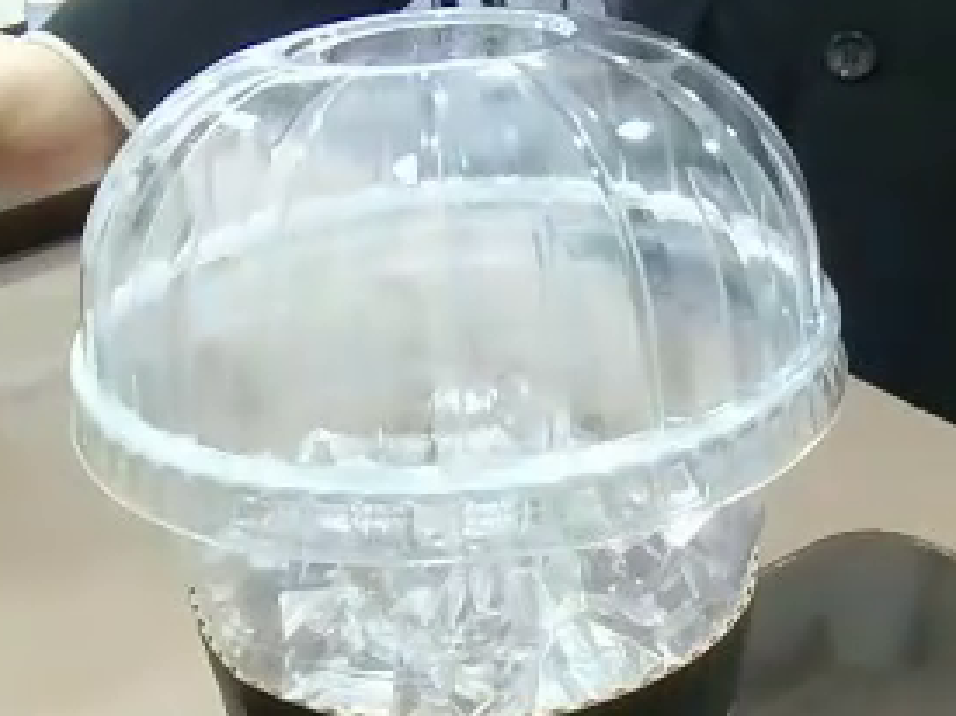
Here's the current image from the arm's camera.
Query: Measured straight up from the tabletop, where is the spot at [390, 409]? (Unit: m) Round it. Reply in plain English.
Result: The spot at [390, 409] is 0.16 m above the tabletop.
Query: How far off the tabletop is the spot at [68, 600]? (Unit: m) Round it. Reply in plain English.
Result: Measured up from the tabletop, the spot at [68, 600] is at 0.00 m.
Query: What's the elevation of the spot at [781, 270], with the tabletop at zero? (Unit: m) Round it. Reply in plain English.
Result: Measured up from the tabletop, the spot at [781, 270] is at 0.17 m.
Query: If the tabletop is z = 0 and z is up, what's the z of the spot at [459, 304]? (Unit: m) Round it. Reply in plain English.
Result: The spot at [459, 304] is 0.17 m above the tabletop.
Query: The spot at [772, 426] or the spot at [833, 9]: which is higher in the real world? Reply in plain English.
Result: Of the spot at [772, 426] and the spot at [833, 9], the spot at [772, 426] is higher.
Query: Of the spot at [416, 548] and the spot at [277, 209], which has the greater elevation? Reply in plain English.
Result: Of the spot at [416, 548] and the spot at [277, 209], the spot at [277, 209] is higher.
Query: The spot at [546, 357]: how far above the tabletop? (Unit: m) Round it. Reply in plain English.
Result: Measured up from the tabletop, the spot at [546, 357] is at 0.16 m.
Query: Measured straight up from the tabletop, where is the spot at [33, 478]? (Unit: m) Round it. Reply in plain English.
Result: Relative to the tabletop, the height of the spot at [33, 478] is 0.00 m.
